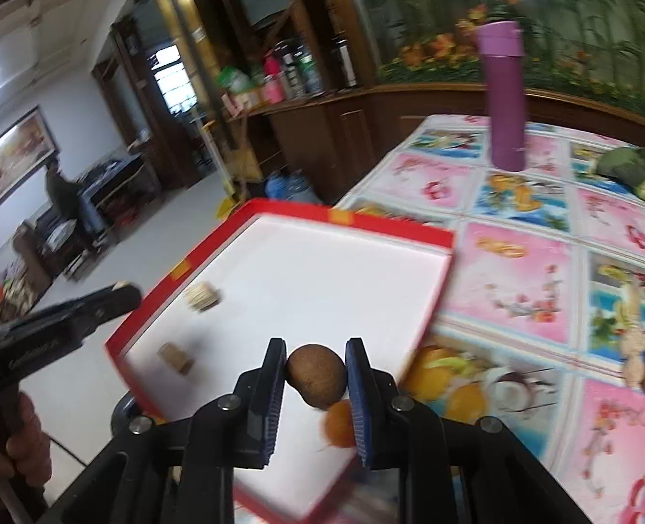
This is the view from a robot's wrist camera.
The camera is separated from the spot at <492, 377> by 0.17 m.
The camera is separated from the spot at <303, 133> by 1.53 m.
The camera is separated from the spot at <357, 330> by 0.23 m.
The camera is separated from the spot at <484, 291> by 0.23 m.
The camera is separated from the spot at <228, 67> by 1.53 m.
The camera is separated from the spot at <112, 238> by 2.79 m.
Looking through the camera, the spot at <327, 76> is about 1.35 m away.
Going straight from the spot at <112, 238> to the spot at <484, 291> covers 3.64 m.
